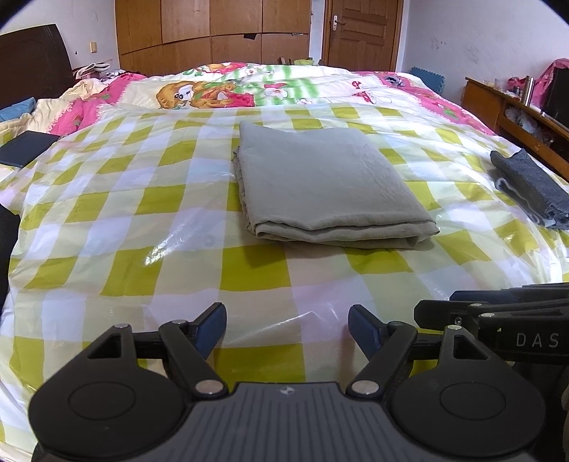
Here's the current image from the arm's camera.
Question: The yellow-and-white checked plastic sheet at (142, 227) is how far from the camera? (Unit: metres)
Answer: 0.25 meters

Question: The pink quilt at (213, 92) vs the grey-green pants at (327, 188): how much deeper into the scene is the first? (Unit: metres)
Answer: 0.37 meters

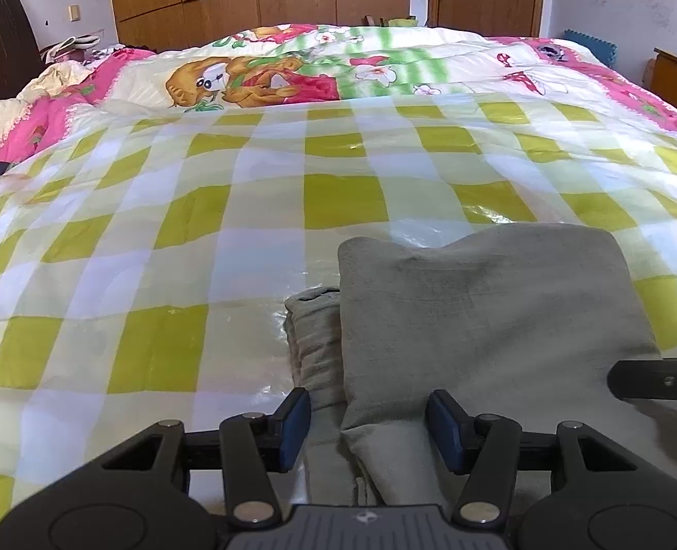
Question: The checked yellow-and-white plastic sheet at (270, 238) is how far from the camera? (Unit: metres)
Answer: 0.24 meters

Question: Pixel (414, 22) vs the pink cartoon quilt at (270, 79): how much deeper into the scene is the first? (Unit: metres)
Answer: 1.17 meters

